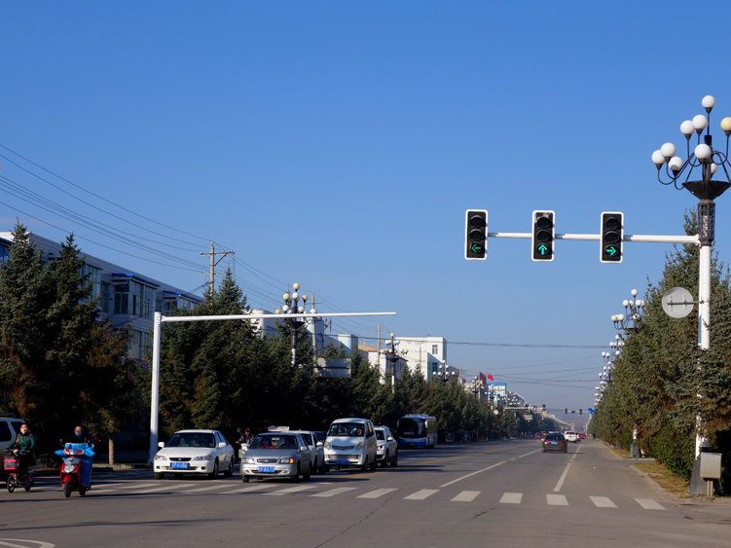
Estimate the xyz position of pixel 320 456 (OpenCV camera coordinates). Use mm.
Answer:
(-1512, 6165, 33780)

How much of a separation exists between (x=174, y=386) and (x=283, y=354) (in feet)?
42.8

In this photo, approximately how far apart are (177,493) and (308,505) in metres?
5.21

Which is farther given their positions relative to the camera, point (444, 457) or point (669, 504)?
point (444, 457)

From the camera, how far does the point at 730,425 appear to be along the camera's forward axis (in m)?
24.2

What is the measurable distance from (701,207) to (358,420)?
18702mm

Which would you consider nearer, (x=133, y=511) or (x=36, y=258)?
(x=133, y=511)

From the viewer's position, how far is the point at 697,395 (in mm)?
24653

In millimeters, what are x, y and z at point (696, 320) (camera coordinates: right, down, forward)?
(10211, 1443, 31393)

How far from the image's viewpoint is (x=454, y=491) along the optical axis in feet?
89.6

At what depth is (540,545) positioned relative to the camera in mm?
14326

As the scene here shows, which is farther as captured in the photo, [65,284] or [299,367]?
[299,367]

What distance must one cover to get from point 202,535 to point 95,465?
2723 centimetres

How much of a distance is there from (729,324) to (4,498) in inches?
685

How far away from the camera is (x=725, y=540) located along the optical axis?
1586 cm

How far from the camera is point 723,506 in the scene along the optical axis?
23.2m

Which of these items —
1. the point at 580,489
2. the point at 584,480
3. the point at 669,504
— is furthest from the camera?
the point at 584,480

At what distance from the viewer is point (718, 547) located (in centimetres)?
1482

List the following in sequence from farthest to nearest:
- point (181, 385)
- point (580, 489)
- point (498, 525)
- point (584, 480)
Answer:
point (181, 385) → point (584, 480) → point (580, 489) → point (498, 525)

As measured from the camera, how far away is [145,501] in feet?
71.1

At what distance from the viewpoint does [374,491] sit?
26510 mm

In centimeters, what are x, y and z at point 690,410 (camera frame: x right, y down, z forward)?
(797, 335, 2495)

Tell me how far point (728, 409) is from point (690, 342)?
348cm
